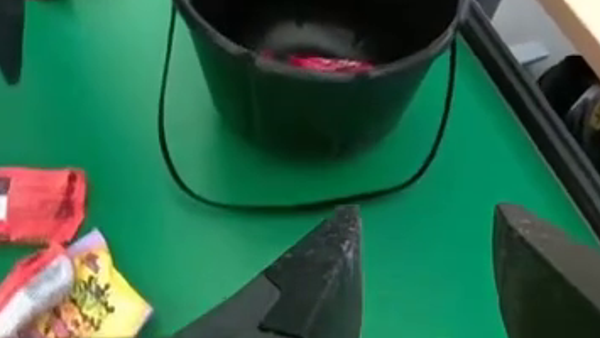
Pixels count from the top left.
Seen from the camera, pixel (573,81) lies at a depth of 92.8 cm.
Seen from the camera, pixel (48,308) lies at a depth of 33.6 cm.
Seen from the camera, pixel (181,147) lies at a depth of 40.6 cm.
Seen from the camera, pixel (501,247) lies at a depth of 9.7 cm.
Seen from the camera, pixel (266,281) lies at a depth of 7.5 cm.
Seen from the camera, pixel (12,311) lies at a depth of 32.3 cm.
